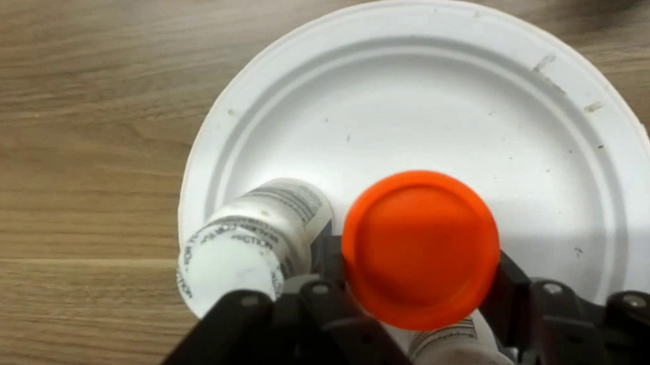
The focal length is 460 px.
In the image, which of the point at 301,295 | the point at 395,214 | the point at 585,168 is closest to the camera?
the point at 301,295

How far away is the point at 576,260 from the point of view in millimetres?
211

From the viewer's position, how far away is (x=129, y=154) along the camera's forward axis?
251 mm

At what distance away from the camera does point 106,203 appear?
0.258 metres

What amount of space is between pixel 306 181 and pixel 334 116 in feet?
0.115

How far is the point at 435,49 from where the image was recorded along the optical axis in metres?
0.197

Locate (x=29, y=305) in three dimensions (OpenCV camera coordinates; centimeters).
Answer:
(-18.1, 7.6, 28.0)

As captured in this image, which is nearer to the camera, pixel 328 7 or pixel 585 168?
pixel 585 168

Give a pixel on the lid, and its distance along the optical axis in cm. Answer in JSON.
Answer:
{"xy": [420, 249], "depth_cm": 14.6}

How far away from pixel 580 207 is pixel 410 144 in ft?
0.262

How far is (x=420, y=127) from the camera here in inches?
8.50

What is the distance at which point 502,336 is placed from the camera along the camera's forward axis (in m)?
0.137

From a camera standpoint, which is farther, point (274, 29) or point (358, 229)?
point (274, 29)

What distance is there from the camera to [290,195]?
0.196m

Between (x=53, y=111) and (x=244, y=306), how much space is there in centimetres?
20.6

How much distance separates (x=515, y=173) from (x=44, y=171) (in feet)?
0.829

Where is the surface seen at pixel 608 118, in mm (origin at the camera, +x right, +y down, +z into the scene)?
(112, -25, 183)

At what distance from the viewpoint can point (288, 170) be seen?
23.3 cm
